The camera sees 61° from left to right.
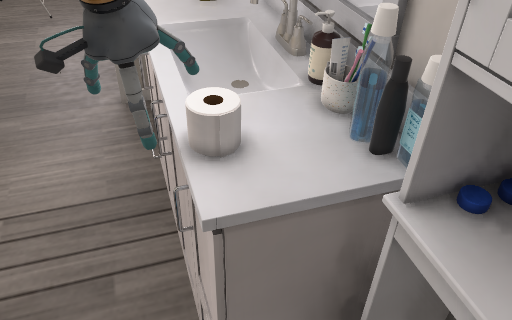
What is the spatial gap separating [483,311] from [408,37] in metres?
0.599

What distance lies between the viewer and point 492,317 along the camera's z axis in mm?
485

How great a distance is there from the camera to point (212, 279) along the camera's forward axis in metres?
0.900

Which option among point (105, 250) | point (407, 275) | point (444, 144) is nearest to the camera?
point (444, 144)

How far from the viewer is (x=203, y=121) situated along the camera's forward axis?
0.818 meters

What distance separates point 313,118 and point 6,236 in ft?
5.102

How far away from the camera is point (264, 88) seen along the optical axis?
4.273ft

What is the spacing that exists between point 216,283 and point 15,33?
3.612 metres

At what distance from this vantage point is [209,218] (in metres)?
0.734

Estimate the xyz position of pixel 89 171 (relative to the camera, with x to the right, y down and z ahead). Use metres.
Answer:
(-0.857, 0.059, 2.230)

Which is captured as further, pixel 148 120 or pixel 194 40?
pixel 194 40

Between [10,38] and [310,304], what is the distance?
3.559 m

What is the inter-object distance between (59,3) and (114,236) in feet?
10.716

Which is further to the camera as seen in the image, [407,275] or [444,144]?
[407,275]

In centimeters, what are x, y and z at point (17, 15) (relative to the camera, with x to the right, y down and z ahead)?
(-217.5, -131.8, 394.9)

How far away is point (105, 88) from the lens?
2.920 m

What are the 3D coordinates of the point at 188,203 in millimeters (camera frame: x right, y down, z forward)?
(-175, 113, 1126)

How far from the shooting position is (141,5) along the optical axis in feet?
1.615

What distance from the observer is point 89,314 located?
1587 mm

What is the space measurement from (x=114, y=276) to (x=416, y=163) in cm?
145.3

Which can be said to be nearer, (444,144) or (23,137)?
(444,144)

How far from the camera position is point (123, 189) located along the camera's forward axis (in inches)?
83.76

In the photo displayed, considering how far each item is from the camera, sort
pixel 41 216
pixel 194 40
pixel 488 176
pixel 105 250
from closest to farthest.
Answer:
pixel 488 176
pixel 194 40
pixel 105 250
pixel 41 216
